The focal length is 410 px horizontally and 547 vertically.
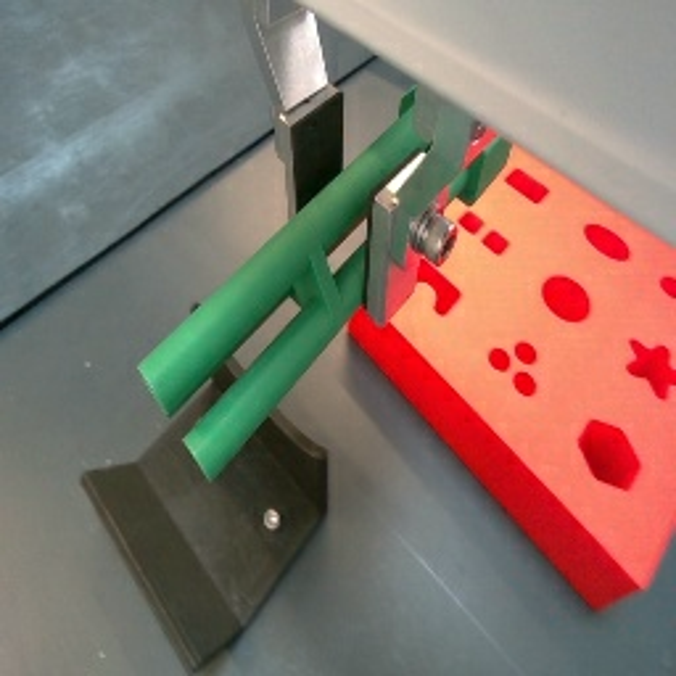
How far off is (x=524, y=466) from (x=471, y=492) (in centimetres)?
5.1

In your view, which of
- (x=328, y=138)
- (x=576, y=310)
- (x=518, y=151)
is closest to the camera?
(x=328, y=138)

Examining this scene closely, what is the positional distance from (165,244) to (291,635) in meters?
0.29

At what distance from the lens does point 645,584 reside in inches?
8.68

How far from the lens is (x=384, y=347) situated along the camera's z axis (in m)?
0.32

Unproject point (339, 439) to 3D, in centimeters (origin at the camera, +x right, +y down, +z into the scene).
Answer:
(0.7, 5.8, 31.2)

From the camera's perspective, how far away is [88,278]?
15.11 inches

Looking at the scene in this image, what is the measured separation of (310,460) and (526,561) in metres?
0.16

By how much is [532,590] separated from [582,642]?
0.109 ft

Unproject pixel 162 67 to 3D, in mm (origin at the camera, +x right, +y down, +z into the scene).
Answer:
(-174, -210, 423)

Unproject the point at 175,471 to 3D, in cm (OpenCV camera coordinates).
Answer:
(-11.0, 7.1, 29.1)

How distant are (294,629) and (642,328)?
291 mm

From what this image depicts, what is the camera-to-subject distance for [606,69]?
0.181ft

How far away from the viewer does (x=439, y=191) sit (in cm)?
12.0

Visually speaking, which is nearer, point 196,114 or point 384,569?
point 384,569

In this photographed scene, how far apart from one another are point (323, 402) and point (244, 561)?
10.5cm

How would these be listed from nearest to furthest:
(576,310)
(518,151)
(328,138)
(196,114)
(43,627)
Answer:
(328,138) < (43,627) < (576,310) < (518,151) < (196,114)

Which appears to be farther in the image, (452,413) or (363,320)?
(363,320)

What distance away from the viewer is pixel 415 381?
30.7 cm

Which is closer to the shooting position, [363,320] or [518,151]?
[363,320]

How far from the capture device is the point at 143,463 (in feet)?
0.96

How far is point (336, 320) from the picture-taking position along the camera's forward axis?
13.7cm

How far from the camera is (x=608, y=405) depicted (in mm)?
269
